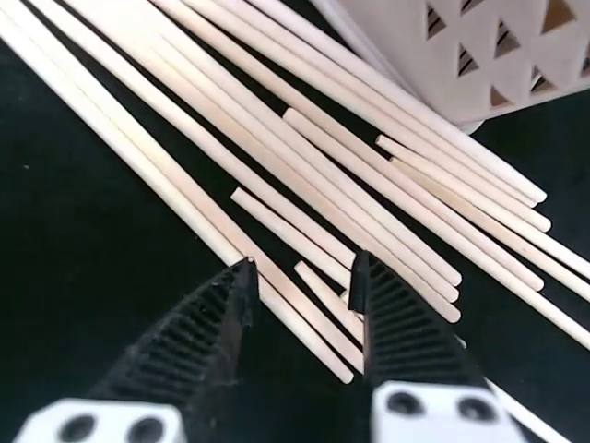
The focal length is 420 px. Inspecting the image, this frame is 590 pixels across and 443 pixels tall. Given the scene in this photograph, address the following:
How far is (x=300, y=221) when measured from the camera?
0.477 feet

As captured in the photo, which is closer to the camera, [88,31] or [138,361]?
[138,361]

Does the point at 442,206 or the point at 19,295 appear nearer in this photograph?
the point at 19,295

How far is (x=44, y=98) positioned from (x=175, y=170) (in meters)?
0.044

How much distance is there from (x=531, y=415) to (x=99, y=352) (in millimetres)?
164

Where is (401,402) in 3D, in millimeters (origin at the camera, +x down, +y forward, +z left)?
(35, 78, -21)

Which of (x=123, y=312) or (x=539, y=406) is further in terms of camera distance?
(x=539, y=406)

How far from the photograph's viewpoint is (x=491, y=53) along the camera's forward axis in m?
0.120

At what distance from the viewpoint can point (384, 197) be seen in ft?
0.511

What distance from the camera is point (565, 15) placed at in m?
0.097

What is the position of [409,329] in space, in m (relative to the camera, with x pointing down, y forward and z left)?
(0.027, 0.100, -0.028)

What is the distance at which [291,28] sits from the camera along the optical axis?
147 millimetres

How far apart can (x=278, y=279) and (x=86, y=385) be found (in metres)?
0.067

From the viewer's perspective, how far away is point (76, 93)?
129 mm

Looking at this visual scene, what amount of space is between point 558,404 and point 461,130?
0.120 meters

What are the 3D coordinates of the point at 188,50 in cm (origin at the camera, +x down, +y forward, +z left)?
(-5.4, 13.8, 3.3)

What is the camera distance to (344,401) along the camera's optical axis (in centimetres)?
14.8

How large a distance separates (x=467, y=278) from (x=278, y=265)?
76 mm

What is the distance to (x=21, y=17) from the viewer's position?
0.126 m

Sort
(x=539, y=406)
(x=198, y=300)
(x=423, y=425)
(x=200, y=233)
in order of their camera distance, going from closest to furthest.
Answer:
(x=423, y=425), (x=198, y=300), (x=200, y=233), (x=539, y=406)

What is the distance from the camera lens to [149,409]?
0.250 ft

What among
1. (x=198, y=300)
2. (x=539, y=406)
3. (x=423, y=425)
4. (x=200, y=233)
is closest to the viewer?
(x=423, y=425)

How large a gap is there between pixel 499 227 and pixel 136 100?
14.2cm
